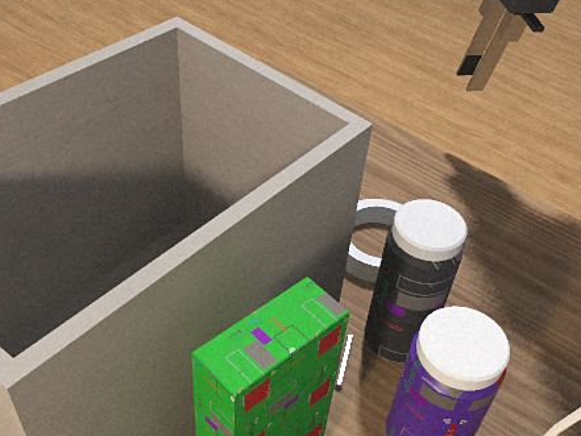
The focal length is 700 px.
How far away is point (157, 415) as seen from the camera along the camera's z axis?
47.4 cm

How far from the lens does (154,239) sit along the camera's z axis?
70.8 centimetres

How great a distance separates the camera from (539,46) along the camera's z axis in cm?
236.7

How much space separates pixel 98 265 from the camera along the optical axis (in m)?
0.659

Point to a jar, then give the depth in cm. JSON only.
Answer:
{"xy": [414, 274], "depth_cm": 53.9}

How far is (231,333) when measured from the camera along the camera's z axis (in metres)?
0.412

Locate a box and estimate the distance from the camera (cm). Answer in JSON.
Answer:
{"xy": [265, 398], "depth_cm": 41.3}

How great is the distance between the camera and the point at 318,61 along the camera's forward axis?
2.175 meters

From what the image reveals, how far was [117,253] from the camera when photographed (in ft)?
2.210

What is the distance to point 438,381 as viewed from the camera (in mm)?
474

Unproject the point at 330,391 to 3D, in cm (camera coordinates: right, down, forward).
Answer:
(2.8, 12.3, 48.8)

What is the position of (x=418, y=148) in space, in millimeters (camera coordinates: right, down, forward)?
(158, -86, 860)
